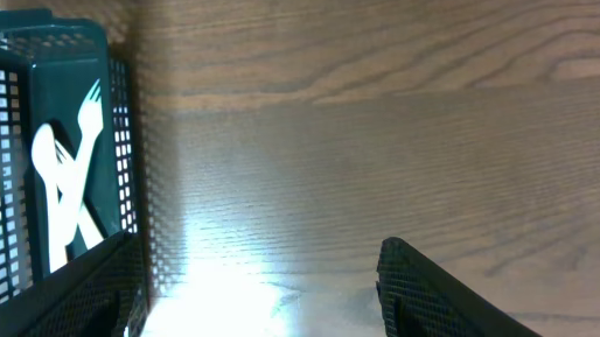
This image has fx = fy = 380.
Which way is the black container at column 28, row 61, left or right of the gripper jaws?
In this image, the black container at column 28, row 61 sits on the gripper's left.
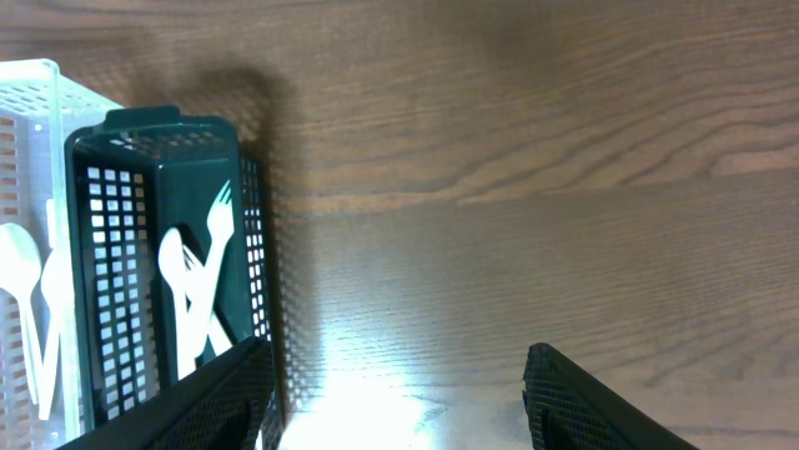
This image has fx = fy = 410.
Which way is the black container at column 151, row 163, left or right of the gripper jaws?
In this image, the black container at column 151, row 163 sits on the gripper's left.
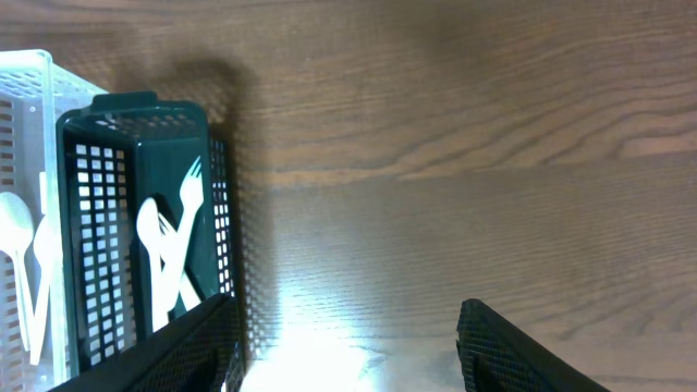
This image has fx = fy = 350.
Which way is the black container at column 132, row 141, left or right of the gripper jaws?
In this image, the black container at column 132, row 141 sits on the gripper's left.
